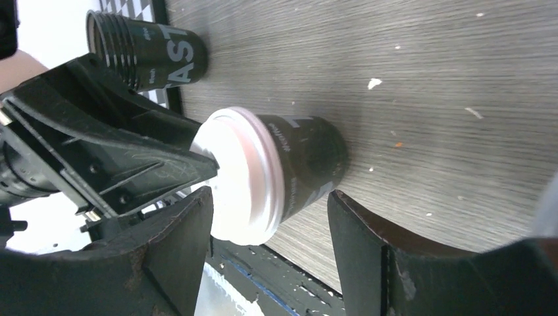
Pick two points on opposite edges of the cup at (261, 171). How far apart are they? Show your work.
Real size ≈ 11.9 cm
Endpoints: (197, 185), (348, 154)
Size in the image = √((348 - 197)² + (185 - 154)²) = 154 px
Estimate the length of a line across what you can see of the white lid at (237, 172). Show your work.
Real size ≈ 8.5 cm
Endpoints: (234, 107), (241, 244)
Size in the image = √((241 - 234)² + (244 - 107)²) = 137 px
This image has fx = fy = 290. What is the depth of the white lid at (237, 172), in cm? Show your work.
Distance from the camera = focal length · real size / size in the image = 290 · 8.5 / 137 = 18.0 cm
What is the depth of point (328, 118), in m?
0.235
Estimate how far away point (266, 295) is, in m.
0.365
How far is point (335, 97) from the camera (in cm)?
22.7
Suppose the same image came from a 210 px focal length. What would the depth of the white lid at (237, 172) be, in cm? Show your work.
Distance from the camera = focal length · real size / size in the image = 210 · 8.5 / 137 = 13.0 cm
